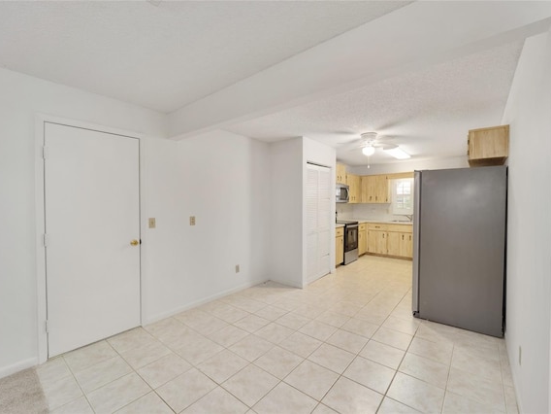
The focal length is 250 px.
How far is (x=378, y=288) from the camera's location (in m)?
4.17

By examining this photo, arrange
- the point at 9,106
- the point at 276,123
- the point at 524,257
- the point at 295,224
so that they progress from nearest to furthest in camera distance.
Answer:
the point at 524,257 < the point at 9,106 < the point at 276,123 < the point at 295,224

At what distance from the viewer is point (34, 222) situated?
2305 mm

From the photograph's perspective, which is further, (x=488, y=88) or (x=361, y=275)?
(x=361, y=275)

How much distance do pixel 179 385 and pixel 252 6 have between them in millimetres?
2687

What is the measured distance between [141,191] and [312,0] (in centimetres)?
259

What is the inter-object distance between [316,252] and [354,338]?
2039 mm

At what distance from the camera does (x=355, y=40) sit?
1.58 meters

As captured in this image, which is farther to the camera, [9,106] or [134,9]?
[9,106]

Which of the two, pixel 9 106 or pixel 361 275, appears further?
pixel 361 275

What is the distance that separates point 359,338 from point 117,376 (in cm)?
227

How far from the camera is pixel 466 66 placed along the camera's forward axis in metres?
1.96

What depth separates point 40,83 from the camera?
2.33 meters

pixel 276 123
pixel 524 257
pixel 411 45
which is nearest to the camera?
pixel 411 45

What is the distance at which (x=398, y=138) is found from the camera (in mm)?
4141

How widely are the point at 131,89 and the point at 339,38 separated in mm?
2062

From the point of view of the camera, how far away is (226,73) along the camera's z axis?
2185 mm

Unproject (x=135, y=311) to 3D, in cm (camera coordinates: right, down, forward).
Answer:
(-163, 121, 297)

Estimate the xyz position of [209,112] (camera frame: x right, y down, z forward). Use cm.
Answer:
(-69, -99, 265)

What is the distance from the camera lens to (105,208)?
8.93ft

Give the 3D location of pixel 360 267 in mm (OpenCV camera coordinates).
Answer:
(1872, 1330, 5456)

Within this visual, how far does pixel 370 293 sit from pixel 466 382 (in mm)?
1936

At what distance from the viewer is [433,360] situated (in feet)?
7.45
